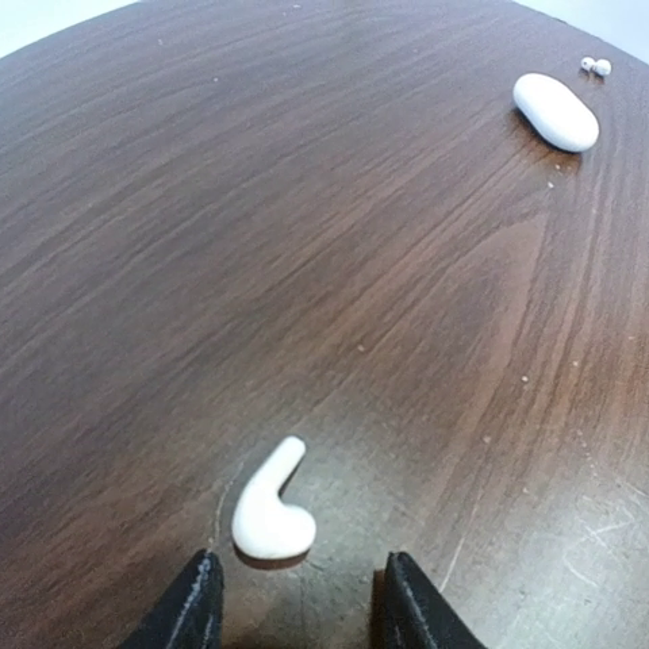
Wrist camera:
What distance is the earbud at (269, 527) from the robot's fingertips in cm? 1.4
